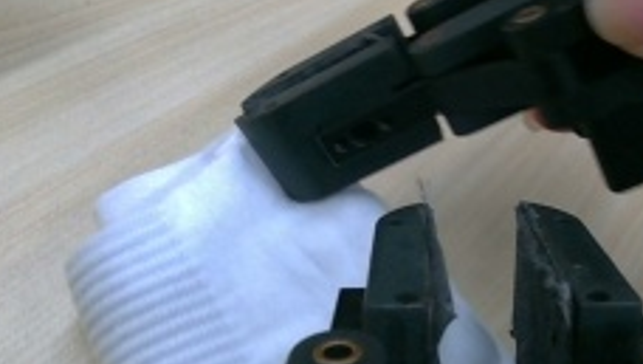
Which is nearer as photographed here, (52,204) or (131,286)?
(131,286)

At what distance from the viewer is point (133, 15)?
0.704 ft

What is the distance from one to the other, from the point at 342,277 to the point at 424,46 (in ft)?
0.156

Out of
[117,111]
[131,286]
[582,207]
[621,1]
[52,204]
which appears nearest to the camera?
[621,1]

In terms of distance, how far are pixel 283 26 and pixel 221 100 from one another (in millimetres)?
43

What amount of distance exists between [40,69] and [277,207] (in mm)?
99

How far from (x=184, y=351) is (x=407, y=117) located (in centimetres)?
6.4

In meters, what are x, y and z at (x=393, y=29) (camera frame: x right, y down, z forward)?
(0.016, -0.032, 0.130)

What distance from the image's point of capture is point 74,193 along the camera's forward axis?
177 mm

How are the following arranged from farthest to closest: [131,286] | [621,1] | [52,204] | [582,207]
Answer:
[582,207]
[52,204]
[131,286]
[621,1]

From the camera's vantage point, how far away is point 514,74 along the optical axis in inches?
4.21

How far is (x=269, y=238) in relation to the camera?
133 mm

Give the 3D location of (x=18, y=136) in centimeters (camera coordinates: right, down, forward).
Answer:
(-8.0, -1.2, 18.2)

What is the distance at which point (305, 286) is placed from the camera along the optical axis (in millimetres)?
120

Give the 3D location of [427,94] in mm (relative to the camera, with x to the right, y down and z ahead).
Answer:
(22, -18, 122)

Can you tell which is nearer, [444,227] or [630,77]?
[630,77]

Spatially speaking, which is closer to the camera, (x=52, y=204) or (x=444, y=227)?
(x=52, y=204)

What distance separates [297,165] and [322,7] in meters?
0.127

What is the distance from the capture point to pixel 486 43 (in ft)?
0.365

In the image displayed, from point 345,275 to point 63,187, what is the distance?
9.3cm

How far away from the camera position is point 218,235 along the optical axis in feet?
0.436

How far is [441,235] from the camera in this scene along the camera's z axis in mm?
202

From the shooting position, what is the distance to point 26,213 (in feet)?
0.562
